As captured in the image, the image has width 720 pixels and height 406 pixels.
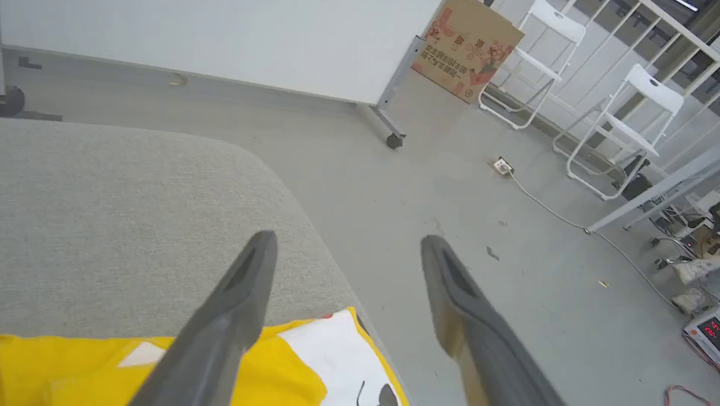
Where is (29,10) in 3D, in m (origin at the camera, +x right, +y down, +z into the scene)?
(-0.674, -0.396, 0.685)

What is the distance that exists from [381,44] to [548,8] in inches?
66.90

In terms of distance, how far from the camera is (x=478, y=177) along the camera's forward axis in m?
1.705

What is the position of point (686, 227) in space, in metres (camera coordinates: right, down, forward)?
(2.050, 0.153, 2.394)

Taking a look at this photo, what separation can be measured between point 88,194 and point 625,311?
6.053 ft

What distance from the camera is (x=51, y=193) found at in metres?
0.237

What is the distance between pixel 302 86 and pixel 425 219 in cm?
59.7

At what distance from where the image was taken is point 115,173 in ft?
0.921

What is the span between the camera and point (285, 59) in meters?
1.088

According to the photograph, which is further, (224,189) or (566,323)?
(566,323)

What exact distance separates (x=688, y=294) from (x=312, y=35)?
85.72 inches

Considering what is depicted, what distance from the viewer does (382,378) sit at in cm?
25.0

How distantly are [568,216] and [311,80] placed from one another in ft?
4.867

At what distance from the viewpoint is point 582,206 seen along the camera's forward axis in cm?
212.9

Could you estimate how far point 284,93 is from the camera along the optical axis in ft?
4.413

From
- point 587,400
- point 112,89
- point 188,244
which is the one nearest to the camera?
point 188,244

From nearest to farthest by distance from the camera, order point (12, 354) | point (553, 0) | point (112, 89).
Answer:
point (12, 354) < point (112, 89) < point (553, 0)

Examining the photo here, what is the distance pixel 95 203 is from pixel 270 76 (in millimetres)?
939

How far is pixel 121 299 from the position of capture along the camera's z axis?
0.214 meters

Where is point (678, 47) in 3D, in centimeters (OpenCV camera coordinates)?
(201.9, -98.7, 240.7)

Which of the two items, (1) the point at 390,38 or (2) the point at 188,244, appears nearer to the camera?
(2) the point at 188,244

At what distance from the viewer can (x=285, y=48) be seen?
106.3cm

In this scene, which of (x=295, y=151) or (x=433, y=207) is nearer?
(x=295, y=151)
